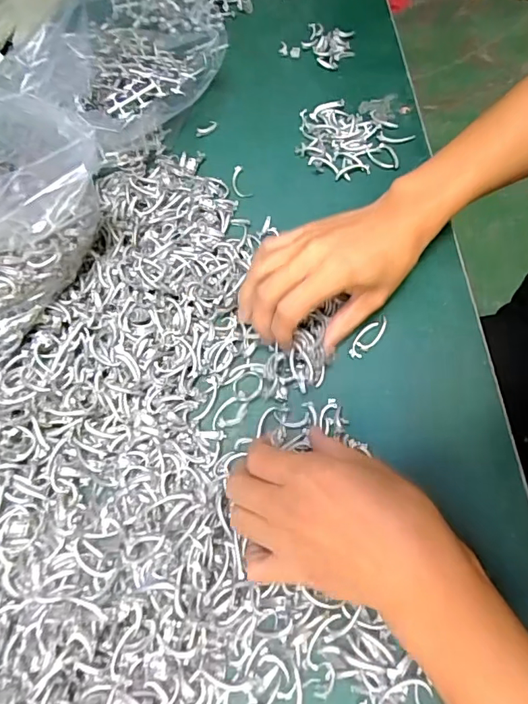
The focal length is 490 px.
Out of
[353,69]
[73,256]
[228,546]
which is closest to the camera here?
[228,546]

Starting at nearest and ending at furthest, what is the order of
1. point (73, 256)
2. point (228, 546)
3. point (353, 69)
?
point (228, 546)
point (73, 256)
point (353, 69)

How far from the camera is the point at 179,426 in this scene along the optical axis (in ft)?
1.161

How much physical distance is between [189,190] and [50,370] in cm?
17.0

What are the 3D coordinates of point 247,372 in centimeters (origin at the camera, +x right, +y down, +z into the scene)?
(-0.6, 0.7, 35.7)

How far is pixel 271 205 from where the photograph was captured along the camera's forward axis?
15.51 inches

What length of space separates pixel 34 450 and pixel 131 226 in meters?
0.170

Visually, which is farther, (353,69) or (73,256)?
(353,69)

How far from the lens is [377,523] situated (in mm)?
250

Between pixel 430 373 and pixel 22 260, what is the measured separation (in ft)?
0.935

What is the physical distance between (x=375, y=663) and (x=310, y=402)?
147mm

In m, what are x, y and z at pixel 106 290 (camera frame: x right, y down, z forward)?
(-0.110, -0.055, 0.389)

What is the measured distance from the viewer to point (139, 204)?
16.30 inches

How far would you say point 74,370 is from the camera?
37.2cm

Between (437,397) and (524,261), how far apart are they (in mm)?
985

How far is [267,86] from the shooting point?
0.433m

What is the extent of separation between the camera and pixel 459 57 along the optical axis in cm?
127.9

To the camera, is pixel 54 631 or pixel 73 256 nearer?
pixel 54 631

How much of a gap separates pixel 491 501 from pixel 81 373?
0.931 feet

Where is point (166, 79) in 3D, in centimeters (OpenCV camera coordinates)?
(-7.9, -23.8, 40.0)

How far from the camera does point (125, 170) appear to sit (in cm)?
42.9

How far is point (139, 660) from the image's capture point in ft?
1.058
